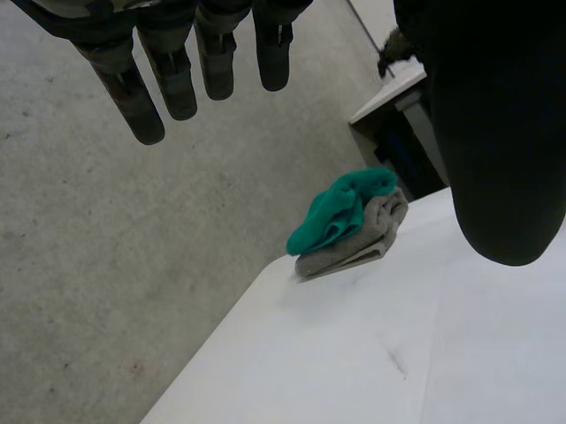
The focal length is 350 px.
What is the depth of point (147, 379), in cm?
66.5
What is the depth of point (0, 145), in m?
0.63
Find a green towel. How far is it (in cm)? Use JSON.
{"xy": [334, 216], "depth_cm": 59.0}
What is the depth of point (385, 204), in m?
0.65
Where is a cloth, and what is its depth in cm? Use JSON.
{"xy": [386, 211], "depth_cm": 62.9}
